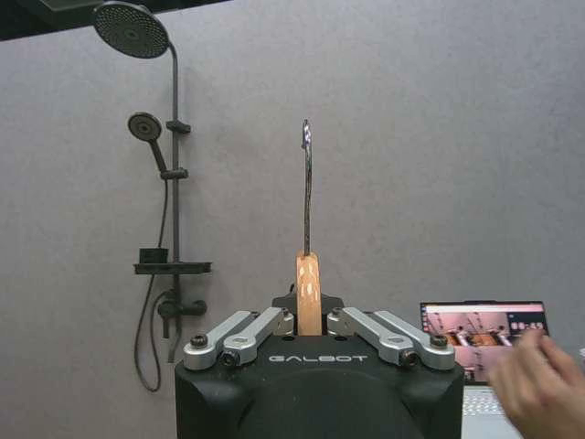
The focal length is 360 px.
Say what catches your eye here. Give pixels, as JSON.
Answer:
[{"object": "hanger", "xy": [308, 296]}]

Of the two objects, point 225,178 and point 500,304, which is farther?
point 225,178

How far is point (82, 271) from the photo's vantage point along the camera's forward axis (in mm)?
1526

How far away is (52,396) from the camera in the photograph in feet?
5.02

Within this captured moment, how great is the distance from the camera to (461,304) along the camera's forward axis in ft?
3.42

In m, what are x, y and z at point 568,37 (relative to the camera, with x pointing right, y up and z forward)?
(0.907, 0.601, 1.169)

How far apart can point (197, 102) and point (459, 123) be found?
98.6cm

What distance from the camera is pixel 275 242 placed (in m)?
1.35

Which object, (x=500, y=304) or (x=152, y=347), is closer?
(x=500, y=304)

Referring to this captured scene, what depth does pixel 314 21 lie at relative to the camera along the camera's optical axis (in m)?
1.36

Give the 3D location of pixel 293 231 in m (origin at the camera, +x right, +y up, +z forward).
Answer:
(0.017, -0.035, 1.339)

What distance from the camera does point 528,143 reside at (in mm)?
1181

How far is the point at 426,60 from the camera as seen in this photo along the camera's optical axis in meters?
1.26

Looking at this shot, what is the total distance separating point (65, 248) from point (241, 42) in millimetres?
1145

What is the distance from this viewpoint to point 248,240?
1.38m

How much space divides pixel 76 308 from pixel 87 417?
452mm

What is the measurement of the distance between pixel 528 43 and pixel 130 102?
4.946 feet
